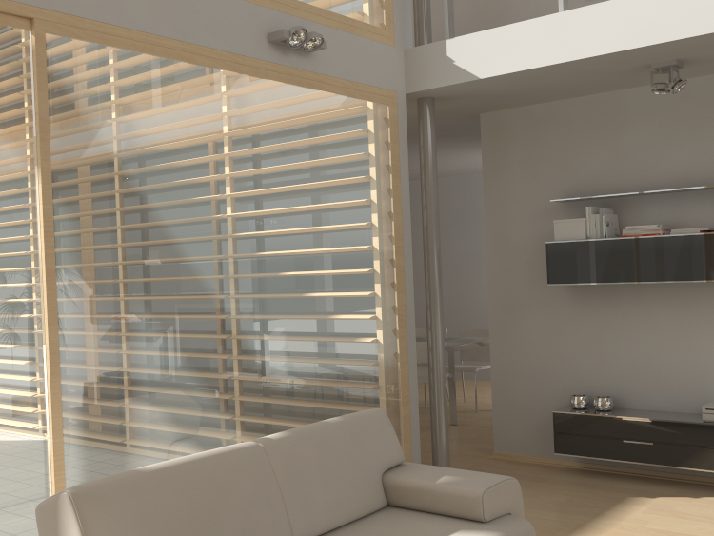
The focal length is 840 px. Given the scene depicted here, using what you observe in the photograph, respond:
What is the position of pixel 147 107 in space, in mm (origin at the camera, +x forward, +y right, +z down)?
(4017, -1003, -769)

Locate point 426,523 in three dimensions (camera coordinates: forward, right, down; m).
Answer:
(3.61, 0.29, 1.09)

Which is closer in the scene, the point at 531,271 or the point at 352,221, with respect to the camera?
the point at 352,221

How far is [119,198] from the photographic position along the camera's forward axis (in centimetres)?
387

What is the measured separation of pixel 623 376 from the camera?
601cm

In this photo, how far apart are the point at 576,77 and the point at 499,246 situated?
155 cm

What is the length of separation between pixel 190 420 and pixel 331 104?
2.10 metres

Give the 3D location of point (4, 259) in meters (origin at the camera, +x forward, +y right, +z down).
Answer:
(3.44, -1.45, -0.04)

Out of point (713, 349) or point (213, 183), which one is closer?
point (213, 183)

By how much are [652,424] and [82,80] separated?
4.11 meters

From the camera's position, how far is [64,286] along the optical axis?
11.9 feet

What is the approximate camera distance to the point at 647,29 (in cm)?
475

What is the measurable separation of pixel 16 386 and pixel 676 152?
4415mm

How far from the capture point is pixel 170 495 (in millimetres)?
2986

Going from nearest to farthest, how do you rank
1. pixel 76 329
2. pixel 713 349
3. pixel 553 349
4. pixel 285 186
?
pixel 76 329
pixel 285 186
pixel 713 349
pixel 553 349

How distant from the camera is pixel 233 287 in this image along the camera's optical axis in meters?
4.43

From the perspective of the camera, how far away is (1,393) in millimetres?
3411

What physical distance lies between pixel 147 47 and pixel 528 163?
10.9 feet

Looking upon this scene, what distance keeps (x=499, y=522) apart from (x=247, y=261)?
1.87 m

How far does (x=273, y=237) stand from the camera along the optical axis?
4.68 meters

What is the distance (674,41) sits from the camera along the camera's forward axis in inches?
184

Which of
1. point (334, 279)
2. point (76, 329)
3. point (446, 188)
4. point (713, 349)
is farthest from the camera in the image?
point (446, 188)

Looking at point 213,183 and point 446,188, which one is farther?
point 446,188
